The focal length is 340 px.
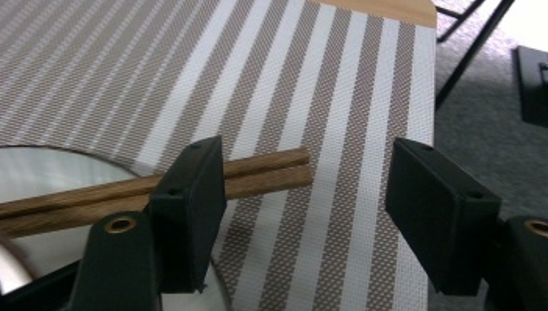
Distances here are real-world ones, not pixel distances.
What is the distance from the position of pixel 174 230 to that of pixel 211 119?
11.6cm

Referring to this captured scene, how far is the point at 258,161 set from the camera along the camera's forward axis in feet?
0.420

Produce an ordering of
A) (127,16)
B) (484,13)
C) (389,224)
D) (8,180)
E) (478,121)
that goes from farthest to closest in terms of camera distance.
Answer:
(484,13)
(478,121)
(127,16)
(389,224)
(8,180)

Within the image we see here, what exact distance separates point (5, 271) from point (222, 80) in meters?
0.142

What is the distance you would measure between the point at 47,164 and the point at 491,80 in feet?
4.053

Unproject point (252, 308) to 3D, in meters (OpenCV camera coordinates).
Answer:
(-0.009, 0.064, 0.143)

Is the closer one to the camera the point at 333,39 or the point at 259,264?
the point at 259,264

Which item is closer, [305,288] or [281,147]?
[305,288]

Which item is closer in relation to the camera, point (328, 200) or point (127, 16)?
point (328, 200)

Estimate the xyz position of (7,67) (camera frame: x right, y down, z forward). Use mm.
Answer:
(-151, -49, 188)

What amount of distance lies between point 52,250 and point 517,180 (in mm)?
1062

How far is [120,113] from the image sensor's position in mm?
179

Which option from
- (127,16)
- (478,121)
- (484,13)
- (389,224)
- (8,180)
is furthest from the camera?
(484,13)

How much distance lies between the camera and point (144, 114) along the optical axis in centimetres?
17.9

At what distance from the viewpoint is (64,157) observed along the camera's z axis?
0.440 ft

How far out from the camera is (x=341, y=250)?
156 millimetres

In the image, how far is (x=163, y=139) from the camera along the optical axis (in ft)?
0.565

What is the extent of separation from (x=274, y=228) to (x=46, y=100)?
5.50 inches

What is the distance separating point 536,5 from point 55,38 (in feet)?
5.328

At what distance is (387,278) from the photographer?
0.152 m

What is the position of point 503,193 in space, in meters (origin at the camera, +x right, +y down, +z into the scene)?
(0.597, 0.097, 0.881)

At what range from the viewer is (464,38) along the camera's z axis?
1.124 meters

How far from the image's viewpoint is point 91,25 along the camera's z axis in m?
0.206
